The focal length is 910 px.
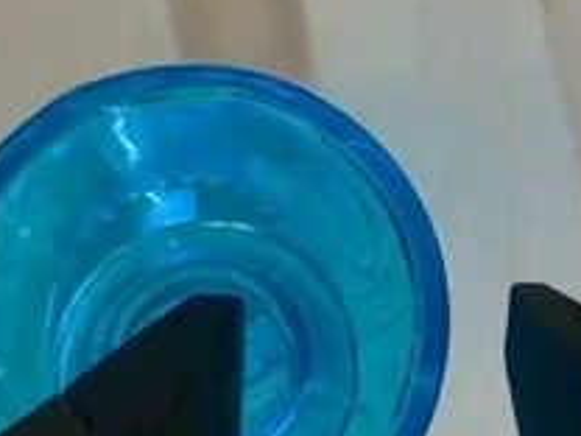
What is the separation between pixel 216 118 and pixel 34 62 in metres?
0.082

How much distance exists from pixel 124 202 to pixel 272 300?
0.022 m

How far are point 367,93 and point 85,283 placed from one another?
9.8 cm

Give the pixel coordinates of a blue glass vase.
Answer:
[339,264]

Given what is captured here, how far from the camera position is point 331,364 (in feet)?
0.380

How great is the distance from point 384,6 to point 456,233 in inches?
2.08

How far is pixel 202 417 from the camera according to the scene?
8.1 centimetres

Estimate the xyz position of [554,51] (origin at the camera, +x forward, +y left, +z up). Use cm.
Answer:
(20.2, -6.0, 3.8)

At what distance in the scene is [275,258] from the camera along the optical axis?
11.5 cm

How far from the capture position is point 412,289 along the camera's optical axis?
0.381 ft

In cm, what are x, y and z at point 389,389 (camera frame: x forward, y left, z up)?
(11.6, -1.3, -2.2)

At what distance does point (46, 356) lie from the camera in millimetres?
114

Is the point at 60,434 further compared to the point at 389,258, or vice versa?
the point at 389,258

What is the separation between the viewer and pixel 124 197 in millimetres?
114

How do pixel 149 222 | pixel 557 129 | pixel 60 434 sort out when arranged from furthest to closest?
pixel 557 129 → pixel 149 222 → pixel 60 434

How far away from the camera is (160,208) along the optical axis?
4.52 inches

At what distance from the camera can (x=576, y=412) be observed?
3.38 inches

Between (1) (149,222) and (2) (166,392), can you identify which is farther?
(1) (149,222)
